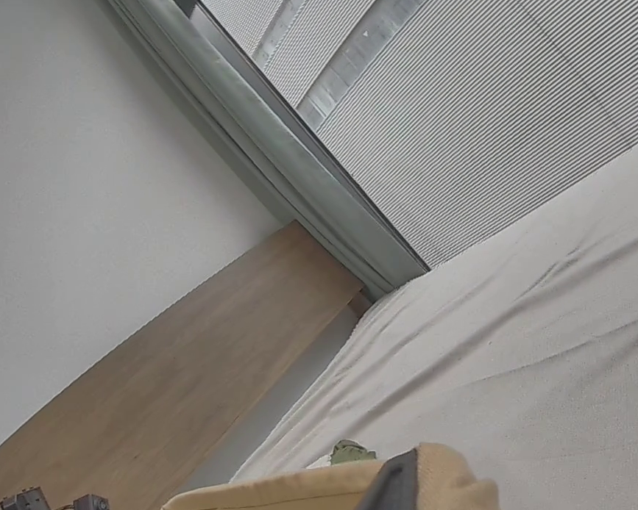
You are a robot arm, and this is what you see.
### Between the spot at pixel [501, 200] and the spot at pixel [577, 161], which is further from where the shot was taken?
the spot at pixel [501, 200]

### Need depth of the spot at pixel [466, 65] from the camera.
101.5 cm

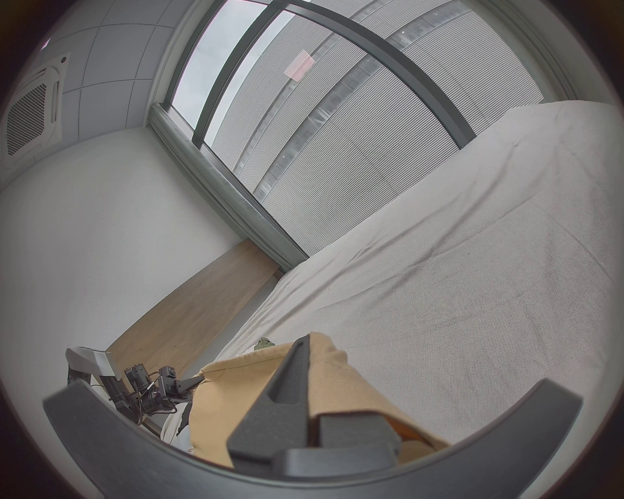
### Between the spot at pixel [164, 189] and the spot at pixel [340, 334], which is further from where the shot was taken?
the spot at pixel [164, 189]

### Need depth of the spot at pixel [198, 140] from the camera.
129.9 cm

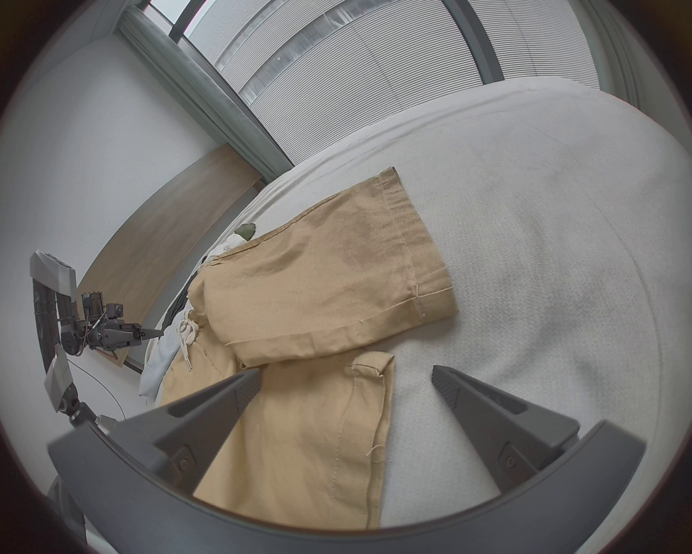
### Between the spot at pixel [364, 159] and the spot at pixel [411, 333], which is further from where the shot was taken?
the spot at pixel [364, 159]

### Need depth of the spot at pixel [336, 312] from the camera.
12.1 cm

